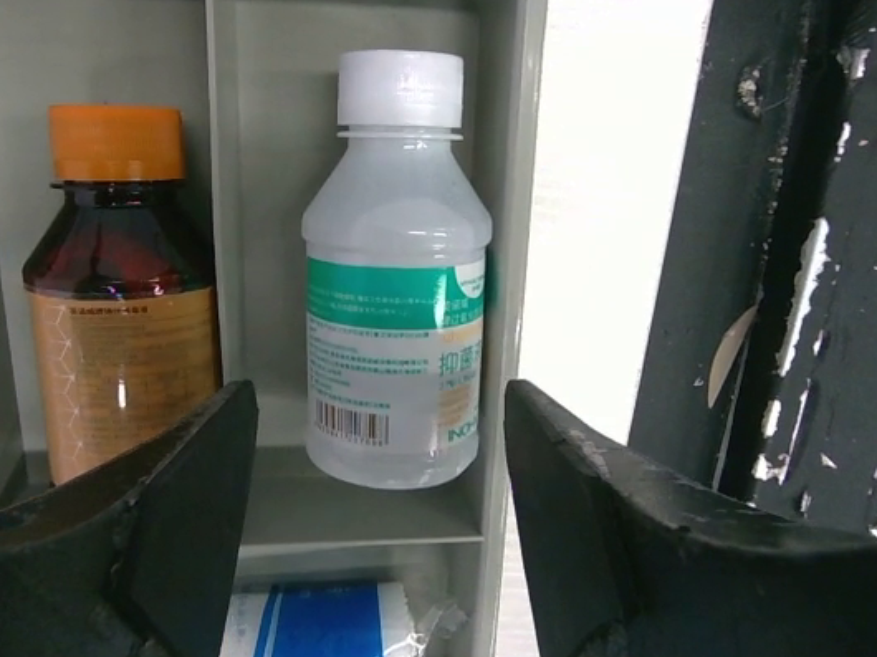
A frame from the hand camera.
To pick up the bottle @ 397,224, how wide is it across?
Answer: 1.6 inches.
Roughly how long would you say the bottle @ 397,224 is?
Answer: 3.9 inches.
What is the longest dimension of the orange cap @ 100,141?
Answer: 1.0 inches.
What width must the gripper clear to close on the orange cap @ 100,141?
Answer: 0.6 inches.
